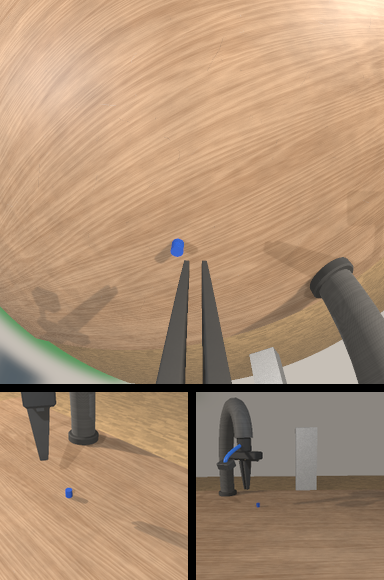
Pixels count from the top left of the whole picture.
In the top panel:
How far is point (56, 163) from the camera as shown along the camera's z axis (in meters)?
0.186

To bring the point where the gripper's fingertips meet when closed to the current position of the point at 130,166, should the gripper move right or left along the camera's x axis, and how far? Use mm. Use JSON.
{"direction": "left", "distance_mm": 66}

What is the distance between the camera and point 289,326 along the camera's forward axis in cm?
149.0

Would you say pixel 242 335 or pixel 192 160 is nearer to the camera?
pixel 192 160

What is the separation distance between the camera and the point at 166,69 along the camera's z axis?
150 millimetres

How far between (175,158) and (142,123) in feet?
0.158

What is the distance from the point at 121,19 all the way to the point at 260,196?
24.8cm

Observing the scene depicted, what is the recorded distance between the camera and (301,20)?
118mm

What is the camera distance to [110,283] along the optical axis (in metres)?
0.257

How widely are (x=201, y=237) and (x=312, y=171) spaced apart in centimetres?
15.3

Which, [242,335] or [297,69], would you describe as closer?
[297,69]

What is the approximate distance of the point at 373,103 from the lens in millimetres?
143

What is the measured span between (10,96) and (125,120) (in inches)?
7.89

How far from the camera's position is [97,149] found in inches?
7.09

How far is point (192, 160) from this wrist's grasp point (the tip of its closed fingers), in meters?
0.102

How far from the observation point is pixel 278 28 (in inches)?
4.97

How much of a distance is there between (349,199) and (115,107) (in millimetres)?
312

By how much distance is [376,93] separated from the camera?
13.7 centimetres

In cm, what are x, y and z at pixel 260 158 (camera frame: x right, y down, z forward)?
(7.0, -3.4, 18.1)

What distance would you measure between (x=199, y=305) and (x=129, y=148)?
0.260m

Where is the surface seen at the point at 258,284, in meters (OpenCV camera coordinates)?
(0.101, 0.142, 0.251)

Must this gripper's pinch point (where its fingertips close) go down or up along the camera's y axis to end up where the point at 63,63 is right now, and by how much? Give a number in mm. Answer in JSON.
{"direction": "up", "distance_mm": 198}

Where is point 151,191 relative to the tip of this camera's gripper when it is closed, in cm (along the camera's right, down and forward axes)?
(-4.5, -5.4, 7.0)

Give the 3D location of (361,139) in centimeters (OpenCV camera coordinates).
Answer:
(21.7, -6.8, 16.4)

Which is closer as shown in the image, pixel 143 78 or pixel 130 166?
pixel 143 78
